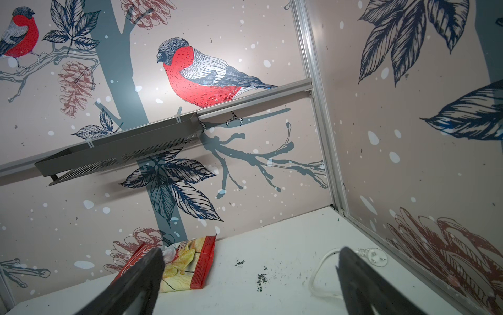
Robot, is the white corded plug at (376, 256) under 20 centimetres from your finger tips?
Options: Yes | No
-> No
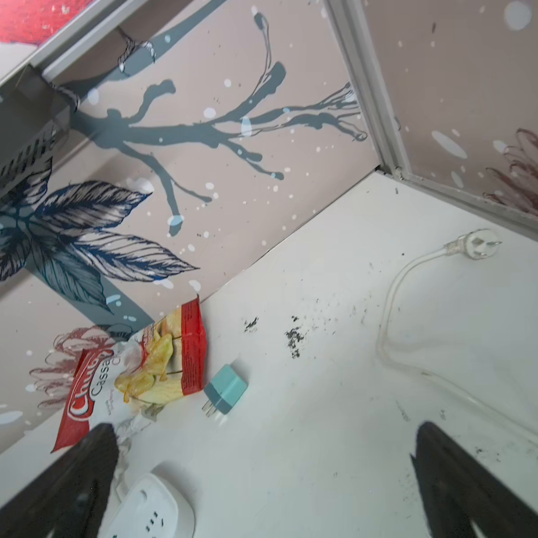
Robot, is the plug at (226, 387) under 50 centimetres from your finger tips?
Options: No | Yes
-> Yes
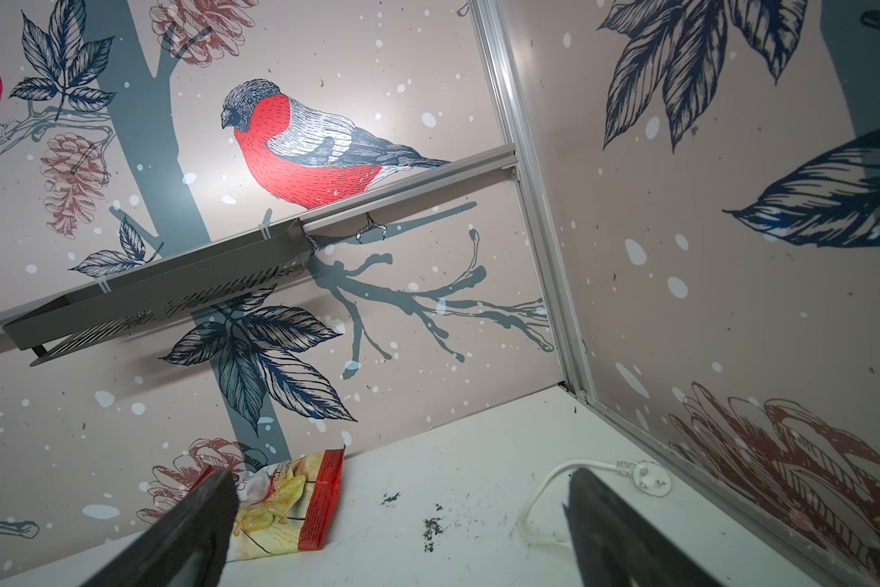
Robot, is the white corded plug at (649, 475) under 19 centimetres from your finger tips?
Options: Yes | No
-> No
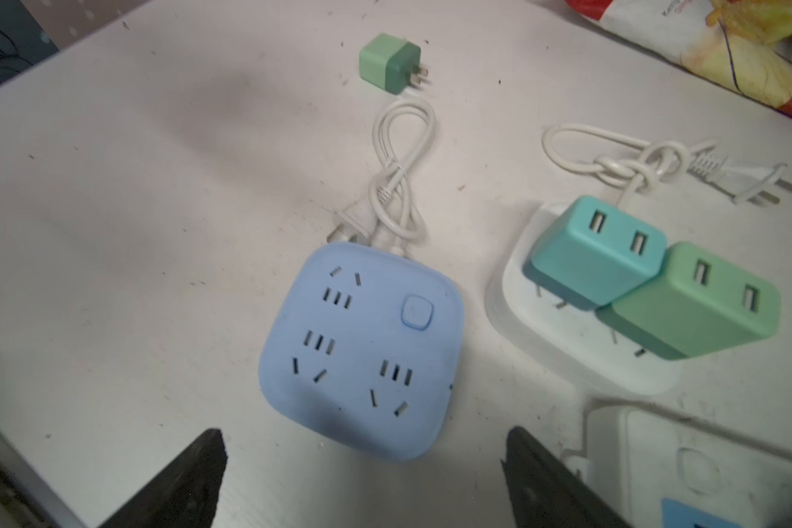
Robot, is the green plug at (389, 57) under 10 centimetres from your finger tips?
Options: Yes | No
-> No
